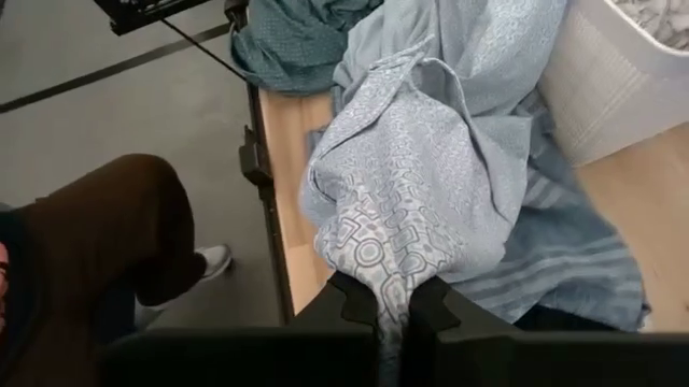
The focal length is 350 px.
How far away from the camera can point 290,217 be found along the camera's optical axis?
486mm

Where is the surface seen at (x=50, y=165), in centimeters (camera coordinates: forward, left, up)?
(168.6, 145.0, 15.3)

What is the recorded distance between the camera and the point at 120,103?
67.98 inches

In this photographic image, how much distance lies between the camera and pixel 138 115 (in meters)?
1.669

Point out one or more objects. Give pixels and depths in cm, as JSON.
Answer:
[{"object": "light blue garment", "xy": [376, 253], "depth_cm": 9.1}]

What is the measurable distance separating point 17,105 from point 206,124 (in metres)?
1.243

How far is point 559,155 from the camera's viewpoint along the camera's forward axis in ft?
1.261

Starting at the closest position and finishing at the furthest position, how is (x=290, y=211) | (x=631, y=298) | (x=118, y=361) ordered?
(x=118, y=361)
(x=631, y=298)
(x=290, y=211)

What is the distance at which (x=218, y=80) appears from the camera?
1.634 m

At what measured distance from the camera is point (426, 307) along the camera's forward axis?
66mm

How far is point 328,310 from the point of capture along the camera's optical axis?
63 millimetres

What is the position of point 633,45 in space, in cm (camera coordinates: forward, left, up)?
(24.1, -20.0, 10.5)

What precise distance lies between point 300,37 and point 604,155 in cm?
42.9

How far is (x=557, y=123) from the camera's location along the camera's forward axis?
14.87 inches

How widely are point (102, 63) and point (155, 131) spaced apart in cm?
65.5

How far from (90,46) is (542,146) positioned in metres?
2.414

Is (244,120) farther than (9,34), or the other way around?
(9,34)

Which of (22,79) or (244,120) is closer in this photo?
(244,120)
